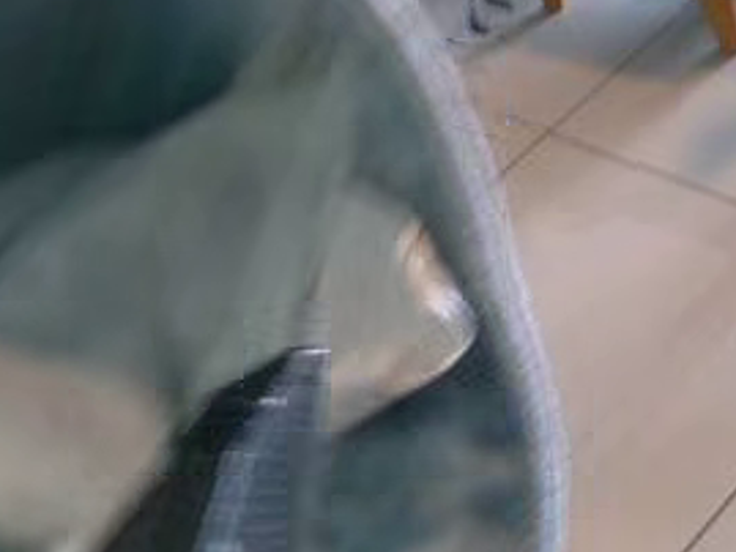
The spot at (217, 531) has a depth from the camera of 8.4 cm.
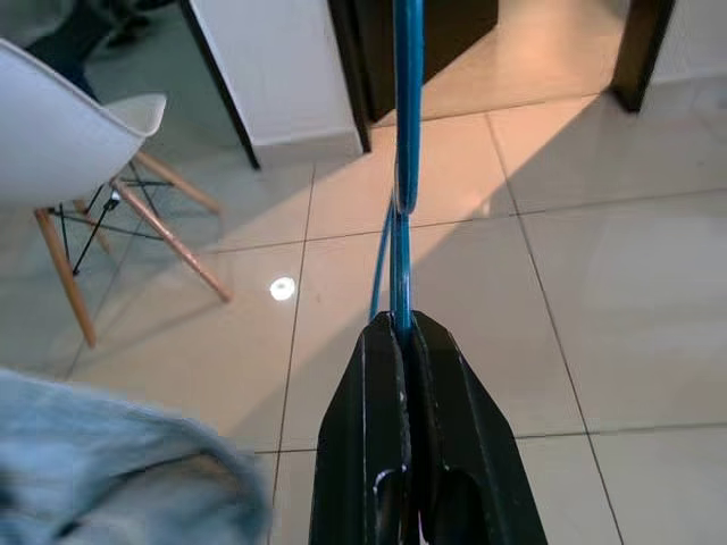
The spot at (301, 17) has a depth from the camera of 102.0 cm.
